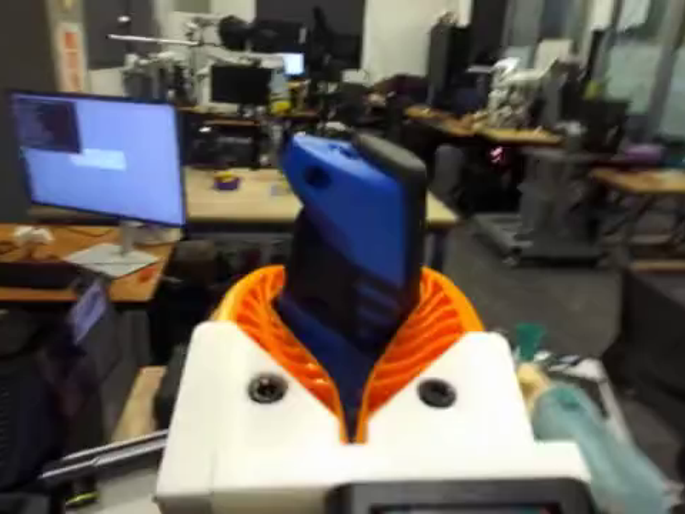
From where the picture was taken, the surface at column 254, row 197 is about 252.8 cm away.
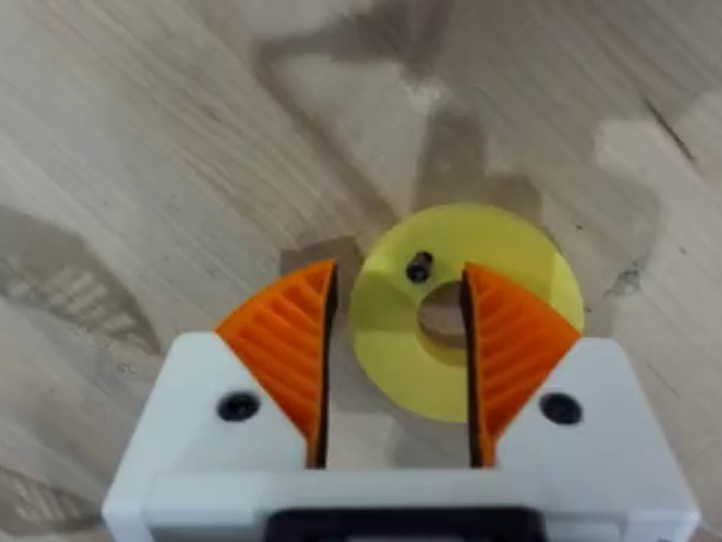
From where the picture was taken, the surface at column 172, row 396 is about 14.5 cm away.
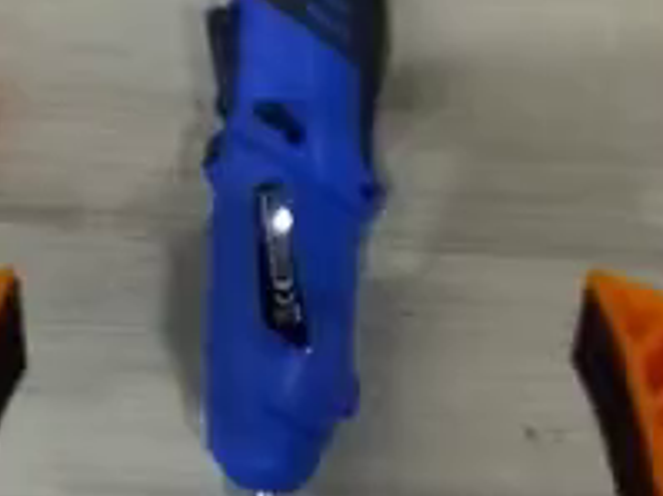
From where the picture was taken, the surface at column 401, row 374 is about 41.9 cm away.
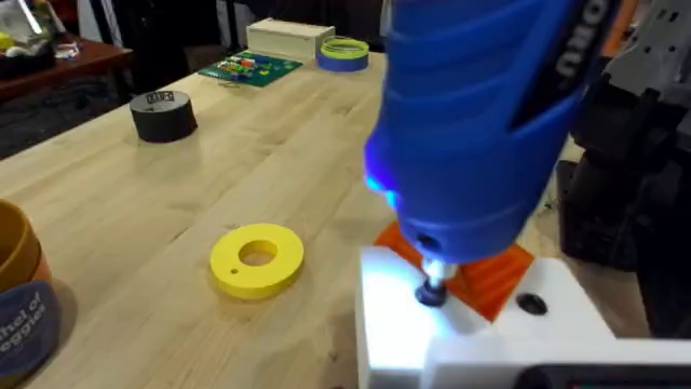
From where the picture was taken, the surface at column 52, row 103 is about 291.0 cm away.
